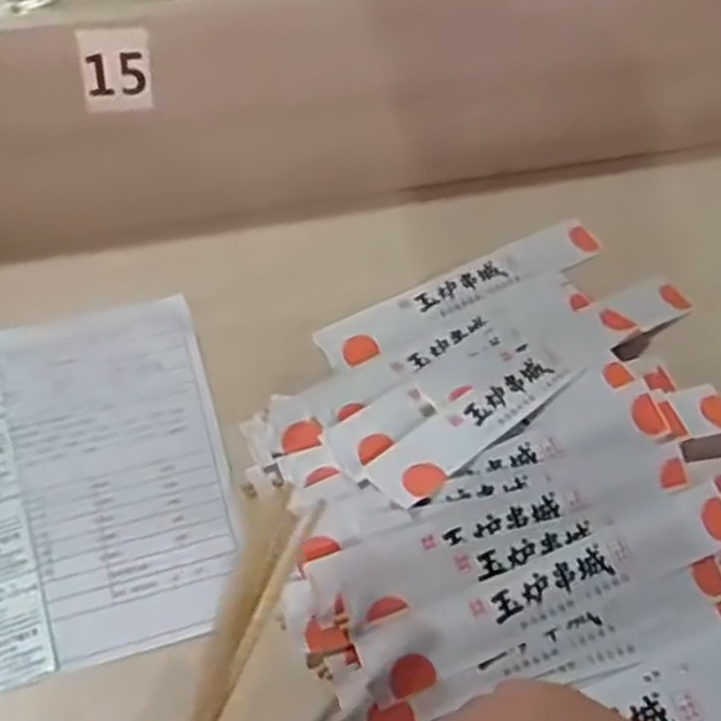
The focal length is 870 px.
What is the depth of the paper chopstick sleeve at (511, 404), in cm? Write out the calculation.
Opposite edges: (383, 493), (619, 314)
True span ~ 22.8 cm
Span in the image = sqrt((619 - 383)**2 + (493 - 314)**2) = 296 px
Distance = focal length * true span / span in the image = 870 * 22.8 / 296 = 67.0 cm
